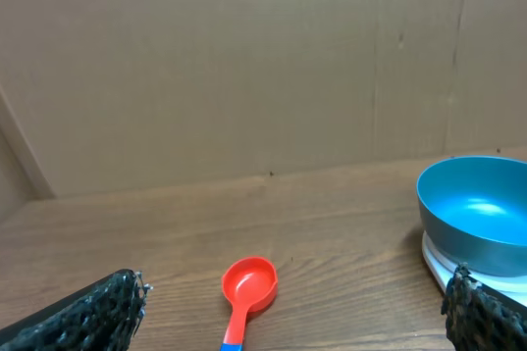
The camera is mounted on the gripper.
<question>Swinging the camera right or left would put the blue bowl at pixel <509, 217> farther from the centre of view. Which is it? Answer in JSON.</question>
<answer>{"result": "left"}</answer>
<question>Is the right half of the image free of the blue bowl at pixel <509, 217>? Answer in JSON.</question>
<answer>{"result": "no"}</answer>
